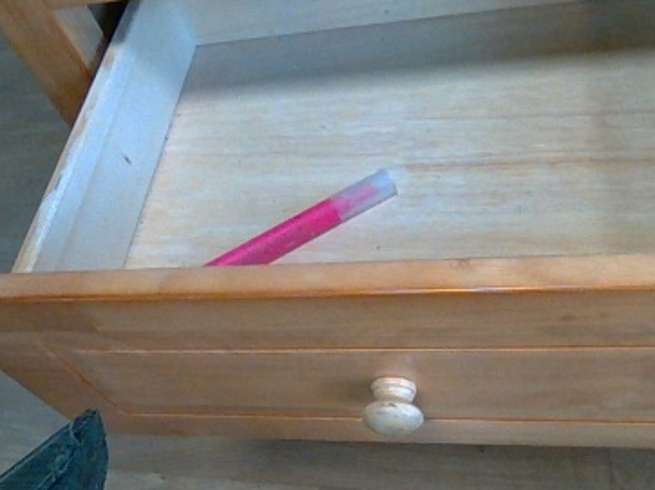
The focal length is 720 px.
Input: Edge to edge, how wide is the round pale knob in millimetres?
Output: Something like 20 millimeters.
